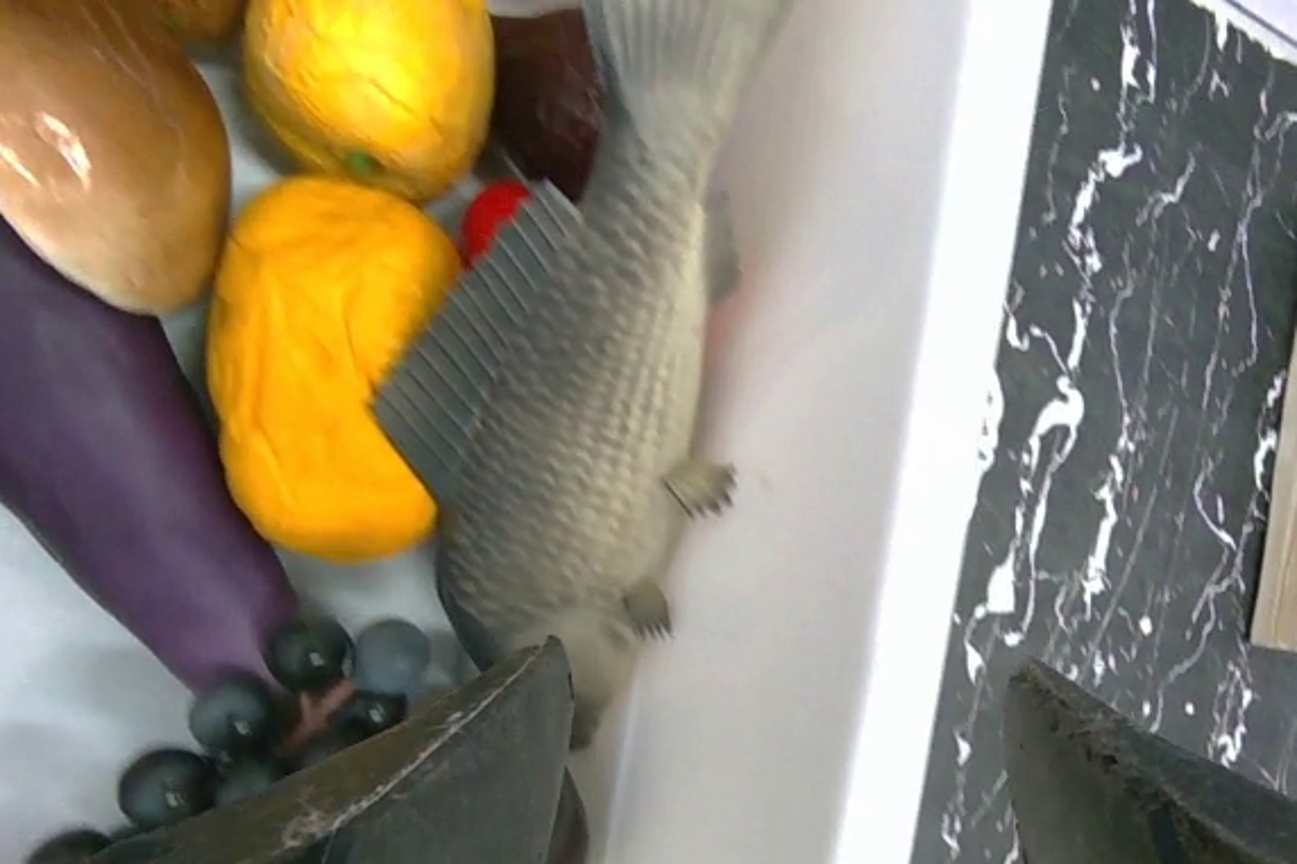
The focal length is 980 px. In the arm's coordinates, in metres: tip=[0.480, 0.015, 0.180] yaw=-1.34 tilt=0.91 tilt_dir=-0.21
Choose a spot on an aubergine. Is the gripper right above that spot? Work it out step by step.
Aubergine: pixel (39, 375)
Spot straight below the gripper: (583, 600)
Gap right in the image ~ -0.110 m
Gap up in the image ~ 0.052 m
Image right, in the arm's axes = (cos(yaw), sin(yaw)) = (cos(-1.34), sin(-1.34)) = (0.229, -0.973)
Image up, in the arm's axes = (-sin(yaw), cos(yaw)) = (0.973, 0.229)
Move = gap right * image right + gap up * image up = -0.110 * (0.229, -0.973) + 0.052 * (0.973, 0.229) = (0.025, 0.119) m
Target = tip + move = (0.480, 0.015) + (0.025, 0.119) = (0.505, 0.134) m
Distance to move = sqrt(0.025**2 + 0.119**2) = 0.122 m
Lined up (within 0.02 m)? 0.122 >= 0.02, so no
